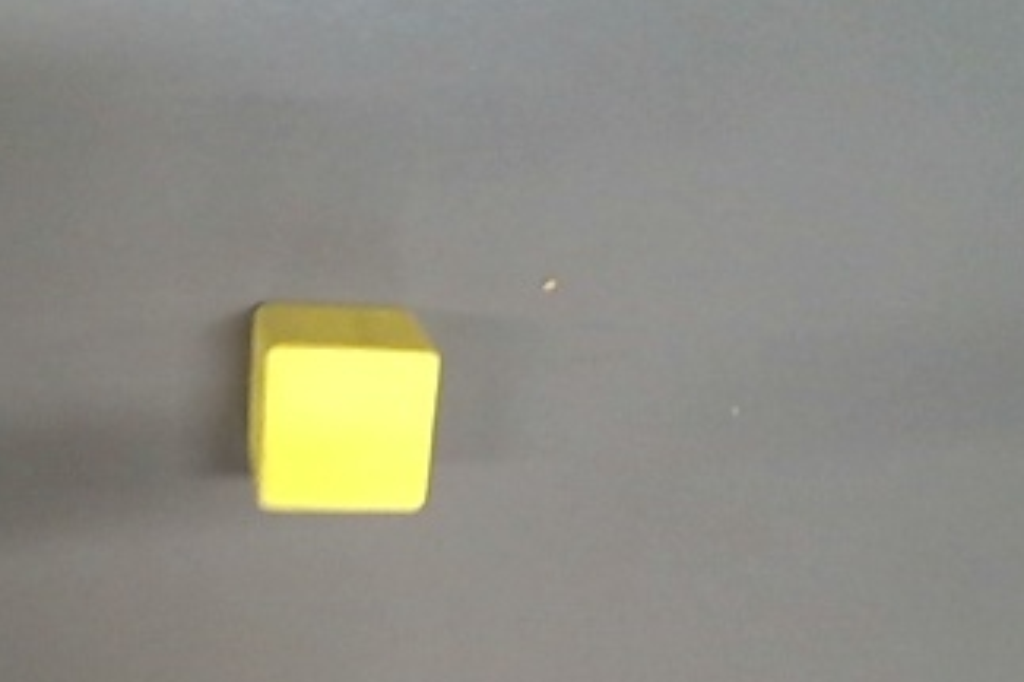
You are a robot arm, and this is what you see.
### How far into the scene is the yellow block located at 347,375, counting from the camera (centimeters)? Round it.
The depth is 35 centimeters.

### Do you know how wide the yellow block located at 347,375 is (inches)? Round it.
About 2 inches.

